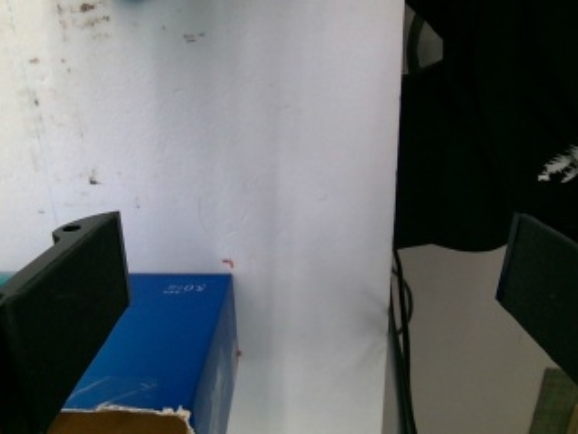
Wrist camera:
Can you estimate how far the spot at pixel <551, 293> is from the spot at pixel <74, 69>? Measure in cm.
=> 34.2 cm.
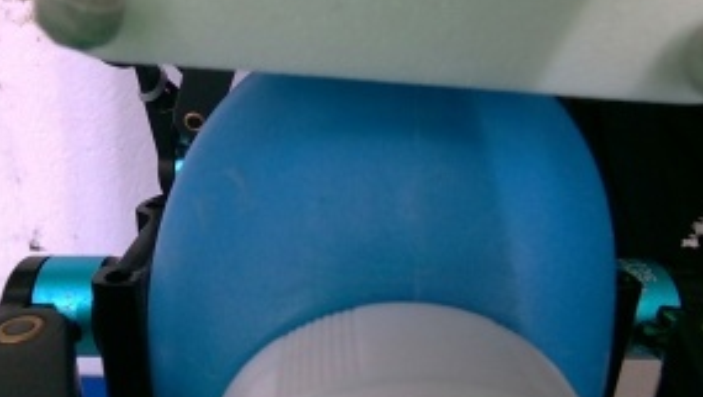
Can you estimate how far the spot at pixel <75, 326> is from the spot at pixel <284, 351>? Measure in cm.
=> 4.4 cm.
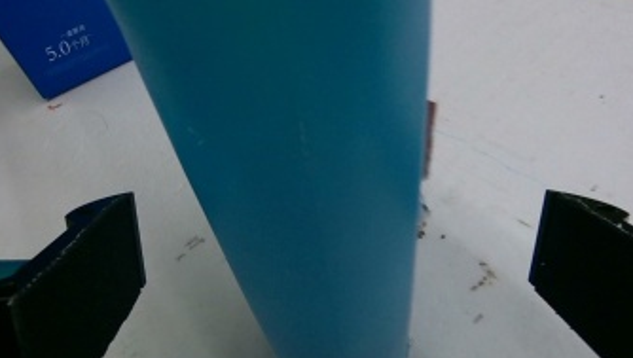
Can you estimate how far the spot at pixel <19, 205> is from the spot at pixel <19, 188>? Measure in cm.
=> 1.6 cm.
